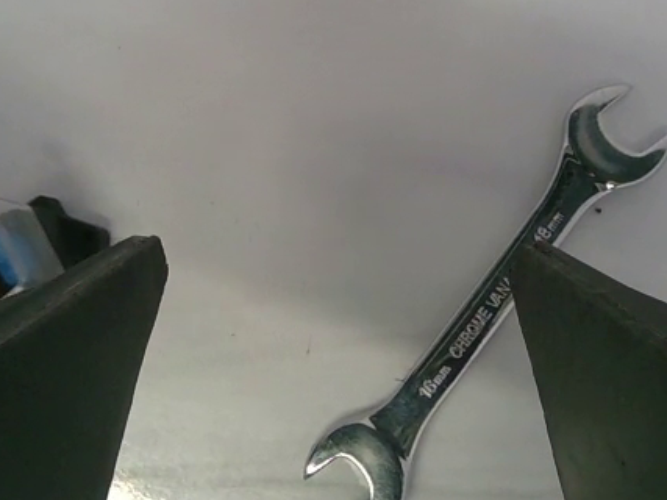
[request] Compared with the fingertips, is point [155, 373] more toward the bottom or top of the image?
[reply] bottom
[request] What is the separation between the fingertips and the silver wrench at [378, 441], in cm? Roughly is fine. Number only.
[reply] 9
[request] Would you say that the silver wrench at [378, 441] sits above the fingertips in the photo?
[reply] no
